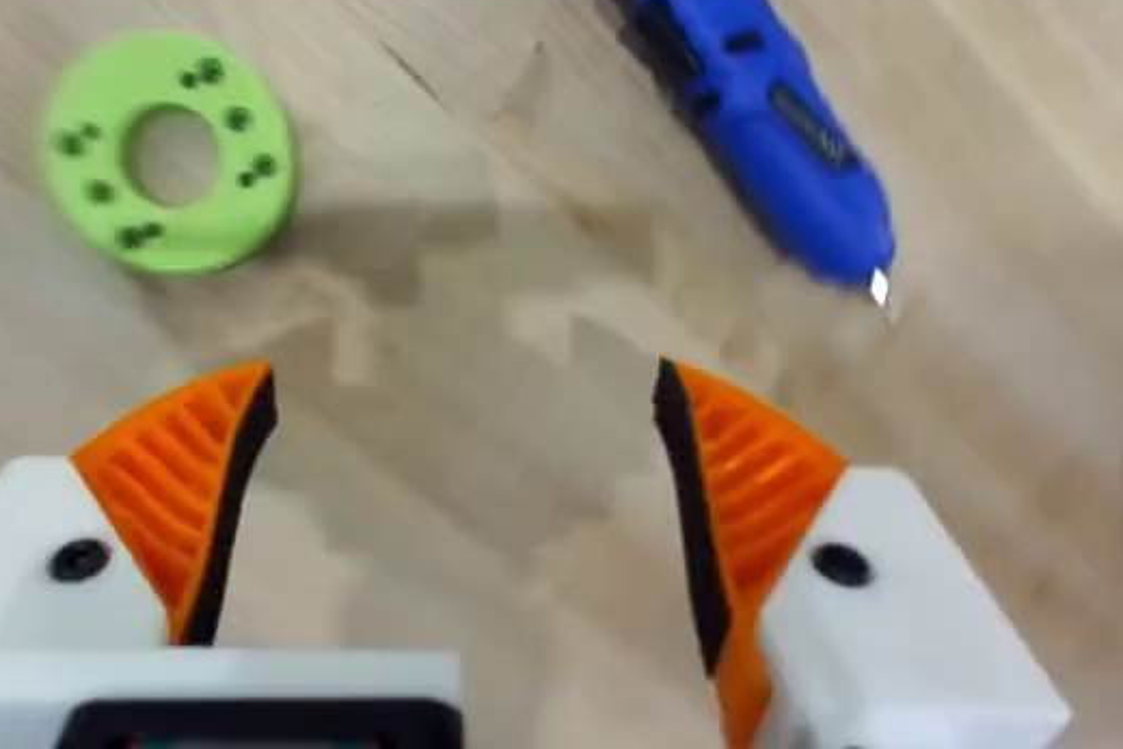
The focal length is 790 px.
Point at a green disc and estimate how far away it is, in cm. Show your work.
Location: (167, 150)
Endpoints: (42, 152), (292, 152)
Apparent size = 292 - 42 = 250 px
True size: about 8.9 cm
Distance = focal length * true size / apparent size = 790 * 8.9 / 250 = 28.1 cm
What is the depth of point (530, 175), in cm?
33.7
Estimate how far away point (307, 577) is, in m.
0.348
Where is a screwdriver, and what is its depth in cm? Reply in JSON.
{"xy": [756, 111], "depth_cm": 30.4}
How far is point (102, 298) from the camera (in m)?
0.316
